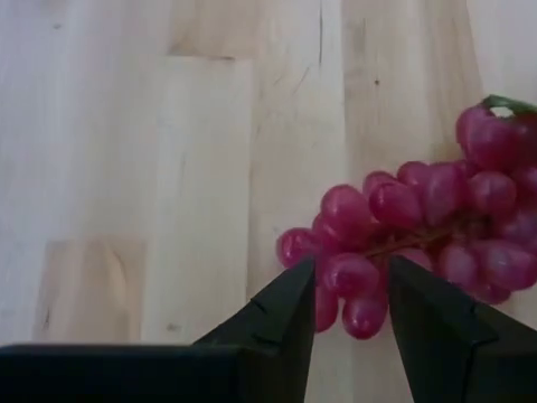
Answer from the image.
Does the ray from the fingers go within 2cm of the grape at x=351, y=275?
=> yes
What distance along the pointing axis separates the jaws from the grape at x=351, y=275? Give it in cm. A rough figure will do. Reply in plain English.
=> That'd be 1cm.
